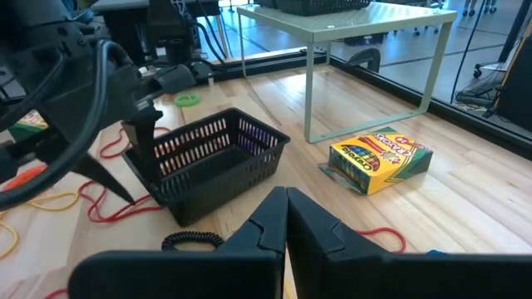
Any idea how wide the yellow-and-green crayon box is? approx. 4.1 in
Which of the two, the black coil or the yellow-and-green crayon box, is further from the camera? the yellow-and-green crayon box
